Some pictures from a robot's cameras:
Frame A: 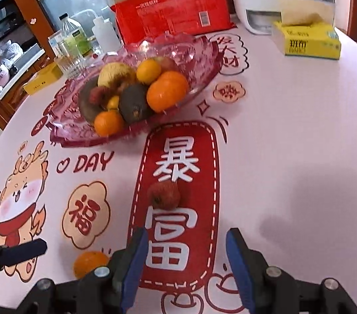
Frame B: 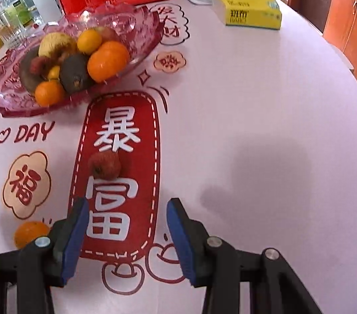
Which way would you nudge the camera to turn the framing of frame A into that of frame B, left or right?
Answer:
right
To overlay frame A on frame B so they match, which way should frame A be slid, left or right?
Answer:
left
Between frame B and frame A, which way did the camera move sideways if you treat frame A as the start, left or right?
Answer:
right
